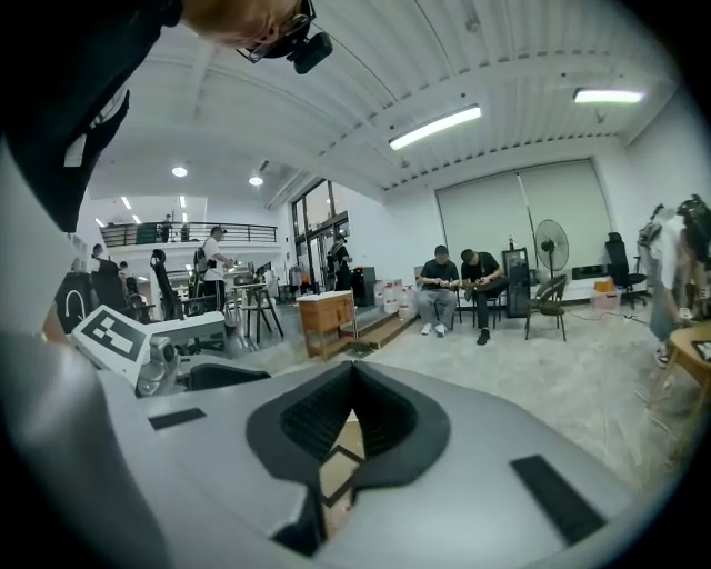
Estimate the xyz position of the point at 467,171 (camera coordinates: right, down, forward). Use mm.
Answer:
(2160, -2134, 2588)

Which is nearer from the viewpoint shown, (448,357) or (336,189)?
(448,357)

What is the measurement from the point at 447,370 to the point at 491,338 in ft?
2.889

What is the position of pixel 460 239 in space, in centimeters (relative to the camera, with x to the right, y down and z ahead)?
(212.3, -84.6, 306.3)

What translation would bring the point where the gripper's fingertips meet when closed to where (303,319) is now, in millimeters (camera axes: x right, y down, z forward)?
(-618, 406, 1811)

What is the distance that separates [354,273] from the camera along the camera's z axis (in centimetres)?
367.6

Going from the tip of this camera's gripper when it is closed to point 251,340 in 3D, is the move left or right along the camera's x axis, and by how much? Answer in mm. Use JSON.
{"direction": "left", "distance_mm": 1322}

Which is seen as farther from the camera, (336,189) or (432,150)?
(336,189)

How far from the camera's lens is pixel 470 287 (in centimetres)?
195.6

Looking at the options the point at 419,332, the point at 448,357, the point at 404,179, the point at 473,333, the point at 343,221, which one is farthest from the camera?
the point at 343,221

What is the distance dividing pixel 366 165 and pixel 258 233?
604.0cm

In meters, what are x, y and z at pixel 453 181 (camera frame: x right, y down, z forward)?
(1.952, -1.991, 2.807)

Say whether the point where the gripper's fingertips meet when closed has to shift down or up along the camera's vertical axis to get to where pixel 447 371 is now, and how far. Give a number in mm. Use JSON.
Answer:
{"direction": "down", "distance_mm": 750}

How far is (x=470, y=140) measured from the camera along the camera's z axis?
76.51 inches

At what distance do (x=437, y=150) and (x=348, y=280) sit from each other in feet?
9.390

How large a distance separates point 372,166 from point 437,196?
1.559 meters

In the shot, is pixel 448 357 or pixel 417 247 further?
pixel 417 247

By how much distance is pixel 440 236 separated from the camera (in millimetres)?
3195

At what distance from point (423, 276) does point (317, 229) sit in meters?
4.531

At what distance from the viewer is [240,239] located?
20.240 ft

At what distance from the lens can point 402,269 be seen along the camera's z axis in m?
3.791

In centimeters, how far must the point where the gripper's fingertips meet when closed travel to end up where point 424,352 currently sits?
191.2

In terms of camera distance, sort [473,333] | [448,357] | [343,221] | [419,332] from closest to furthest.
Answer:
[448,357], [473,333], [419,332], [343,221]

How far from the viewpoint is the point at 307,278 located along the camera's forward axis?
6364 mm

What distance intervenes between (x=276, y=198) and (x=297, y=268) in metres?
3.252

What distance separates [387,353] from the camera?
5.991 ft

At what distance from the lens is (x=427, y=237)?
3.375m
